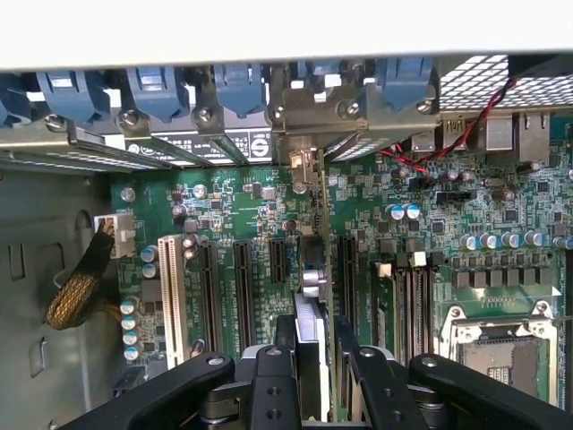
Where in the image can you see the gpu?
[312, 337]

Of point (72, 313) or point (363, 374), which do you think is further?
point (72, 313)

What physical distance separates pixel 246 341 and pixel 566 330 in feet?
0.663

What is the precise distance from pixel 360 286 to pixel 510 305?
0.096 metres

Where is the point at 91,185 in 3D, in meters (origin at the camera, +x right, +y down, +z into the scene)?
(-0.109, -0.019, 0.196)

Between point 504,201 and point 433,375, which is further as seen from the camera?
point 504,201

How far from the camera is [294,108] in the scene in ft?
0.319

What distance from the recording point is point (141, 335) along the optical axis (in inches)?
8.18

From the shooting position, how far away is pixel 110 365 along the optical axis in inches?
8.03

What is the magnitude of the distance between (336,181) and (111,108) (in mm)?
138

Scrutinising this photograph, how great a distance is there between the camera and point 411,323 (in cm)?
21.4

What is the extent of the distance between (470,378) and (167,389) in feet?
0.254

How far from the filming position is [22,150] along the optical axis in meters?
0.101

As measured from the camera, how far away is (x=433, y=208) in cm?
21.2

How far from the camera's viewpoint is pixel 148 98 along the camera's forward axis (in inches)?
3.29

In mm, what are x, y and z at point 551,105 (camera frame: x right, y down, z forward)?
(132, -56, 172)

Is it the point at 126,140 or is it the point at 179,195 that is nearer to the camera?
the point at 126,140

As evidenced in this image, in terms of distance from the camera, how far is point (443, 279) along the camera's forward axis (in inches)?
8.48
